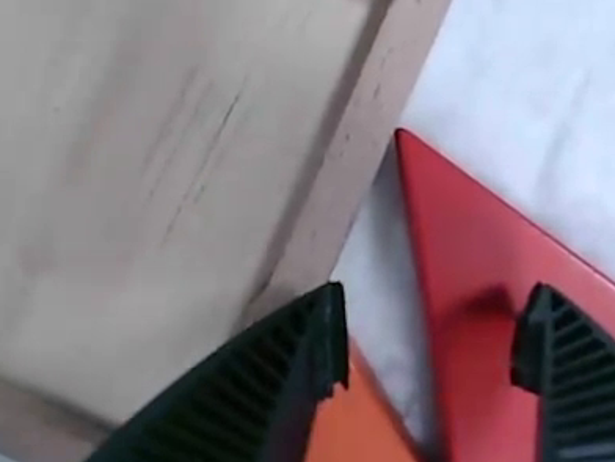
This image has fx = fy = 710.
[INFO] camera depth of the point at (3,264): 15 cm
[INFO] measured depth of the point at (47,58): 14 cm
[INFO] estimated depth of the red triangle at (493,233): 13 cm
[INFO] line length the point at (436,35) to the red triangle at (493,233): 4 cm
